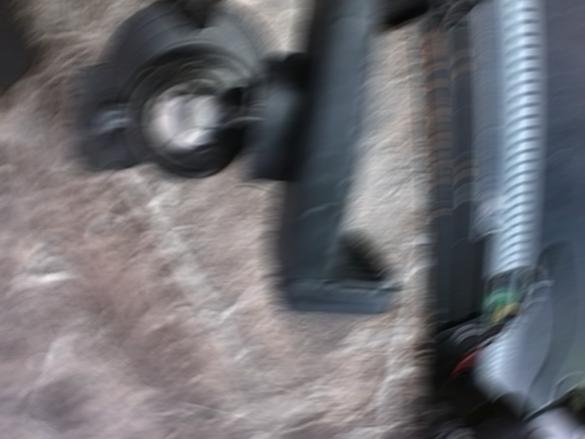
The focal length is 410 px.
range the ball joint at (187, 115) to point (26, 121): 22.9 cm
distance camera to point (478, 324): 40.2 cm
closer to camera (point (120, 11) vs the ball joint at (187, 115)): the ball joint at (187, 115)
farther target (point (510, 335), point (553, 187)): point (510, 335)
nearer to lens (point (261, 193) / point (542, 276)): point (261, 193)
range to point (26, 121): 23.5 cm
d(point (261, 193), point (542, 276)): 34.3 cm
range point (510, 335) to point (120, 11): 50.8 cm
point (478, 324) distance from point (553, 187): 16.7 cm
